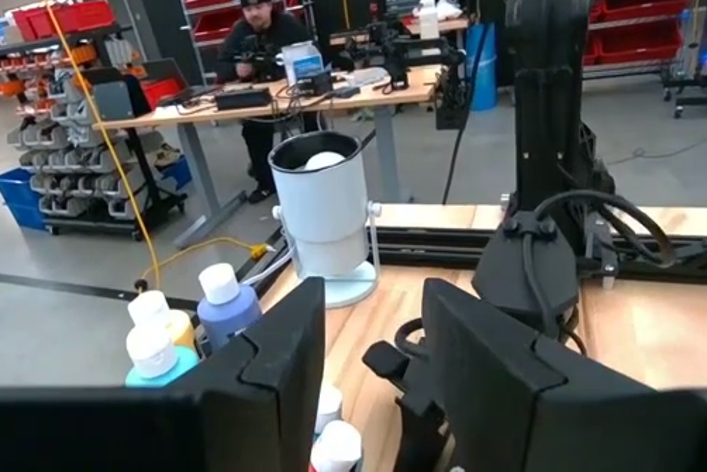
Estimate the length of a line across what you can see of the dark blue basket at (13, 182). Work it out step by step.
Actual span: about 27.2 cm
Edge pixels: (9, 171), (23, 206)
Span in pixels = sqrt((23 - 9)^2 + (206 - 171)^2) = 38 px
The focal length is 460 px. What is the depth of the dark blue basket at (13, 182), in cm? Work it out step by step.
Distance from the camera = focal length * actual span / span in pixels = 460 * 27.2 / 38 = 329.3 cm
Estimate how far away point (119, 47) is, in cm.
265.8
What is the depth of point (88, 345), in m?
2.029
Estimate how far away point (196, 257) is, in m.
2.601
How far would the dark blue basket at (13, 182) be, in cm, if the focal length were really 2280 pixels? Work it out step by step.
Distance from the camera = focal length * actual span / span in pixels = 2280 * 27.2 / 38 = 1632.0 cm
